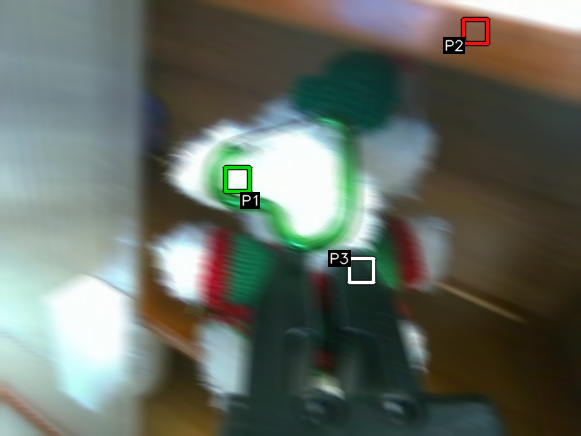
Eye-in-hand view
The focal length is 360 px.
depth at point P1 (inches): 3.9
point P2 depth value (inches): 3.1
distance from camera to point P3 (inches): 3.5
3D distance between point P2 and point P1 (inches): 2.6
